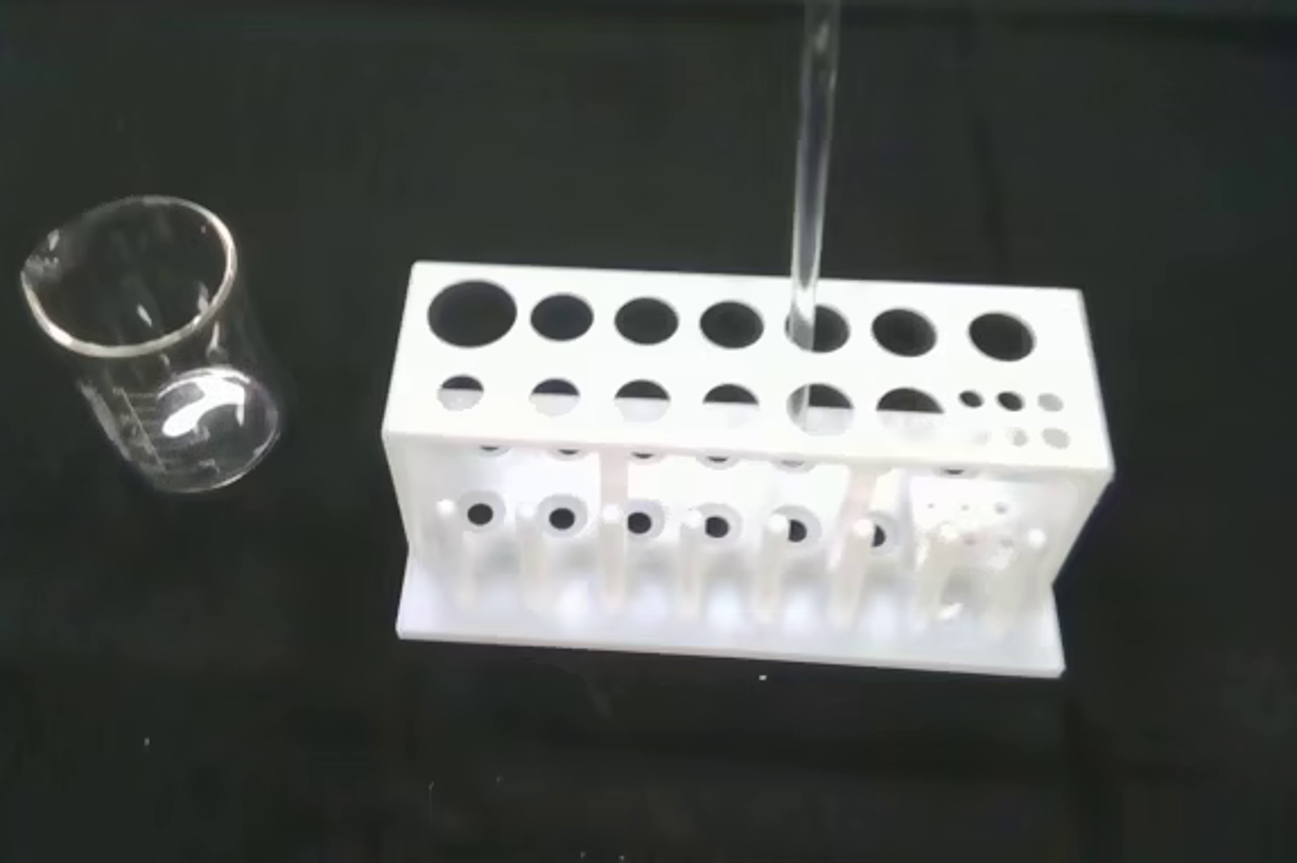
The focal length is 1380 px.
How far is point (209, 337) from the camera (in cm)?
46.4
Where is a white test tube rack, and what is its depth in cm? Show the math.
Position in the image: (746, 457)
Edge pixels: (388, 454), (1108, 485)
Size in pixels = √((1108 - 388)² + (485 - 454)²) = 721 px
True size ≈ 22.7 cm
Distance from the camera = focal length × true size / size in pixels = 1380 × 22.7 / 721 = 43.4 cm
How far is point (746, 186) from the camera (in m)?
0.619
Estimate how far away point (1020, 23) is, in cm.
68.2
